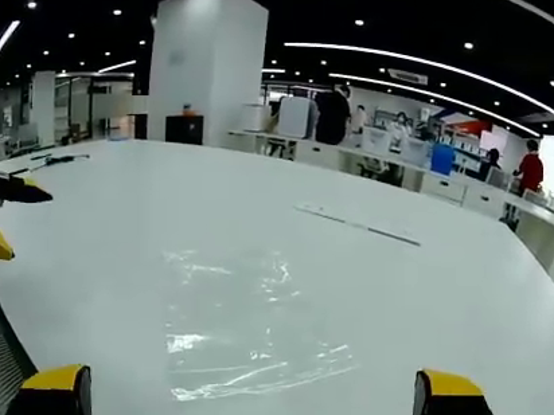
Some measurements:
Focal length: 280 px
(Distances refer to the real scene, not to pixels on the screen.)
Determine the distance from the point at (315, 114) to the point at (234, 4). 158 cm.
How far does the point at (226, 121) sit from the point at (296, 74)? 369 cm.
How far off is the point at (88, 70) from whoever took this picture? 472 cm.
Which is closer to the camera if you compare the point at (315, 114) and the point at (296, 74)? The point at (315, 114).
